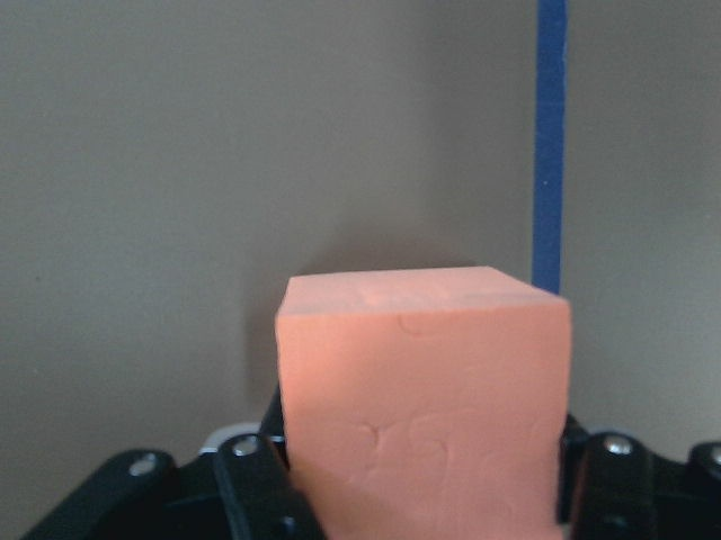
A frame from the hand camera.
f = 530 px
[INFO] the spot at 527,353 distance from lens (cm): 10.8
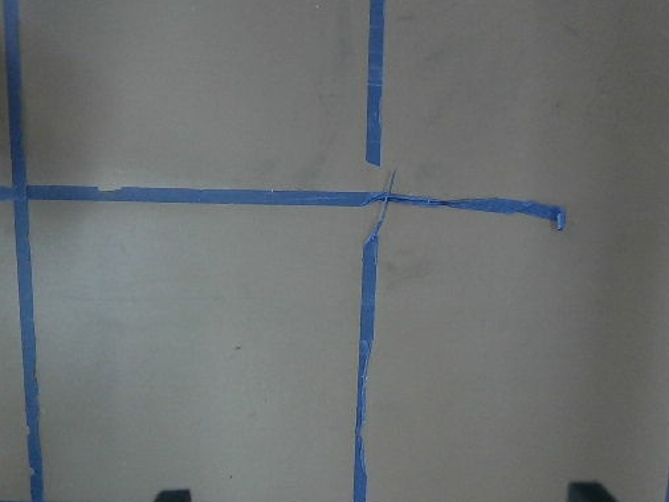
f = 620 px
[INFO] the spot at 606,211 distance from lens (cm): 43.1
